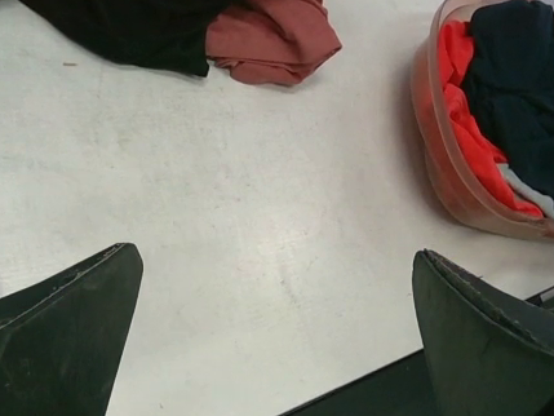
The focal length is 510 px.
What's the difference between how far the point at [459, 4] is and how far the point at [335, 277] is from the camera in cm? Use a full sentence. Taking the point at [335, 277] as the reference, the point at [459, 4] is farther away by 11 centimetres.
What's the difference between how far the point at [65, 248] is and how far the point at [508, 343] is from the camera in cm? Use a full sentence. Taking the point at [508, 343] as the reference, the point at [65, 248] is farther away by 32 centimetres.
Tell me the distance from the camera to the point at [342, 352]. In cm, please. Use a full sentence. In this image, the depth of the point at [342, 352] is roughly 48 centimetres.
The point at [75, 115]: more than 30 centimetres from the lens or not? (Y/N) Y
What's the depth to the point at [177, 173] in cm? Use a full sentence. Measured from the camera, the point at [177, 173] is 47 centimetres away.
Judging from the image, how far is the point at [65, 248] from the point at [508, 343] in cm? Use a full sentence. The straight-line distance between the point at [65, 248] and the point at [508, 343] is 38 centimetres.
